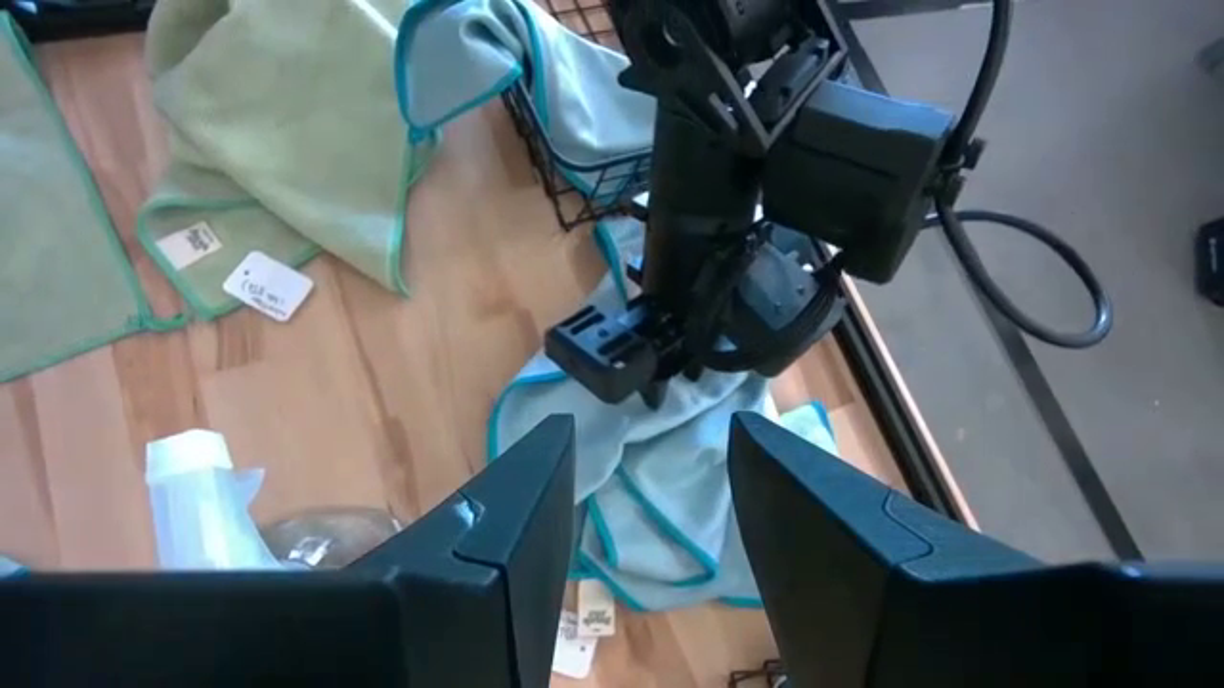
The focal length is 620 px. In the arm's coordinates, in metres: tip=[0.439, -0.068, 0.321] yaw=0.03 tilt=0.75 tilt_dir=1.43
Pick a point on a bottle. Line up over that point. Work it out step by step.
Bottle: at (211, 499)
Going straight down, the gripper lands at: (548, 549)
Gap right in the image ~ -0.103 m
Gap up in the image ~ -0.003 m
Image right, in the arm's axes = (cos(yaw), sin(yaw)) = (cos(0.03), sin(0.03)) = (1.000, 0.030)
Image up, in the arm's axes = (-sin(yaw), cos(yaw)) = (-0.030, 1.000)
Move = gap right * image right + gap up * image up = -0.103 * (1.000, 0.030) + (-0.003) * (-0.030, 1.000) = (-0.103, -0.006) m
New position = tip + move = (0.439, -0.068) + (-0.103, -0.006) = (0.336, -0.074) m
Distance to move = sqrt((-0.103)**2 + (-0.006)**2) = 0.103 m
Lined up to begin with (within 0.02 m)? 0.103 >= 0.02, so no
